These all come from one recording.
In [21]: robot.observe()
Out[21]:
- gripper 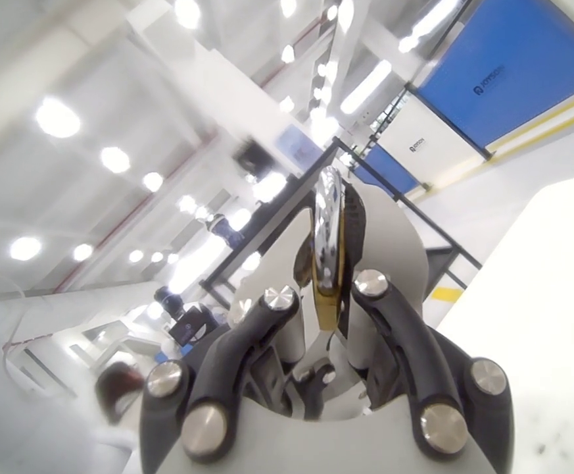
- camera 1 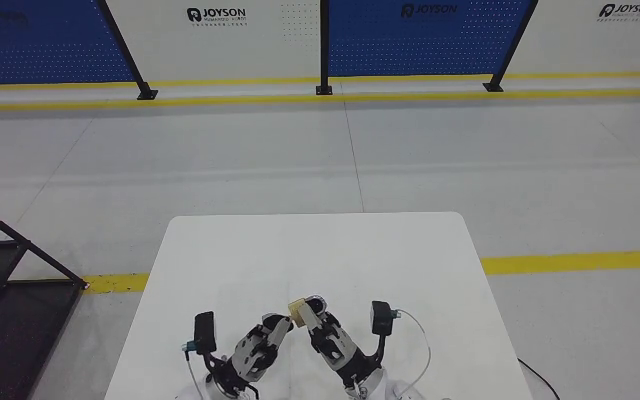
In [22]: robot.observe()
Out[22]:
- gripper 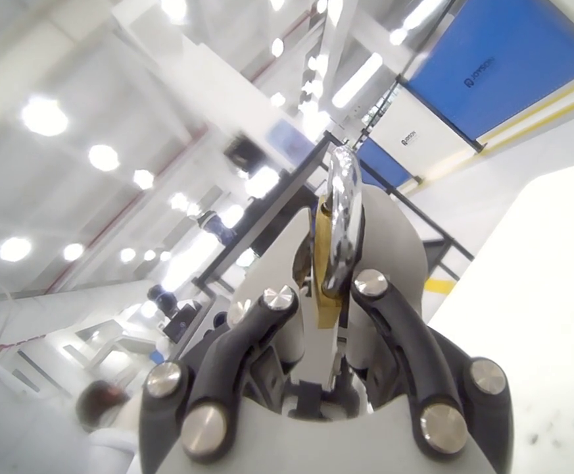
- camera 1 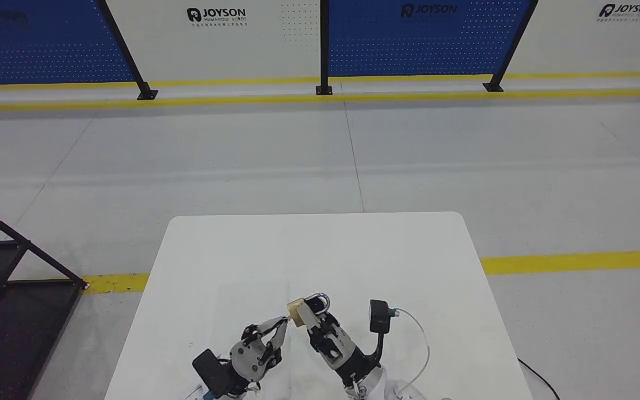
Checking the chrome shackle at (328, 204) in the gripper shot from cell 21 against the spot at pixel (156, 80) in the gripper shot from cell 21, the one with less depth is the chrome shackle at (328, 204) in the gripper shot from cell 21.
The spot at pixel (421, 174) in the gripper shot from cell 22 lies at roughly 4.33 m from the camera.
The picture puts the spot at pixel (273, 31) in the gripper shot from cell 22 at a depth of 4.63 m.
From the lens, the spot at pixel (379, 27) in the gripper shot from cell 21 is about 5.11 m away.
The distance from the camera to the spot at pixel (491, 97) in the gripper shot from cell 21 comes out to 2.42 m.
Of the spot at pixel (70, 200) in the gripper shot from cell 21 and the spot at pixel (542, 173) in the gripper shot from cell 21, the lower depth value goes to the spot at pixel (542, 173) in the gripper shot from cell 21.
